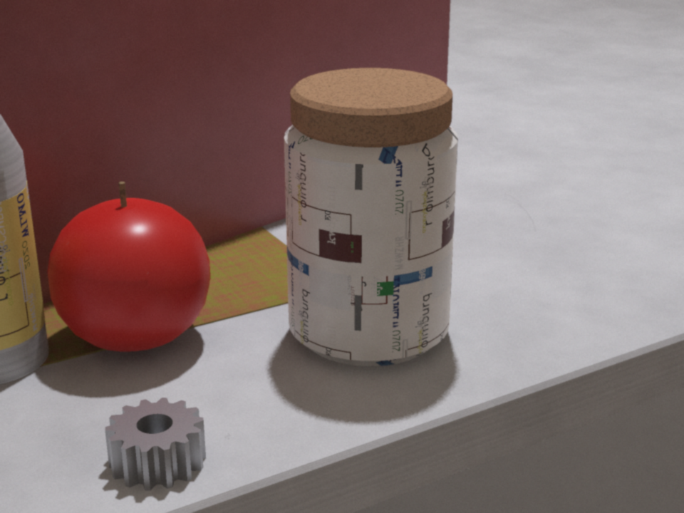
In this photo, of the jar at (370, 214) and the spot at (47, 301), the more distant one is the spot at (47, 301).
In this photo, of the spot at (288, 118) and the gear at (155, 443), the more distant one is the spot at (288, 118).
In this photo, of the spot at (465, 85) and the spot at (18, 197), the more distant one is the spot at (465, 85).
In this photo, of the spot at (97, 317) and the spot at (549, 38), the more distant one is the spot at (549, 38).
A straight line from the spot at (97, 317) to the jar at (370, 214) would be 4.5 inches long.
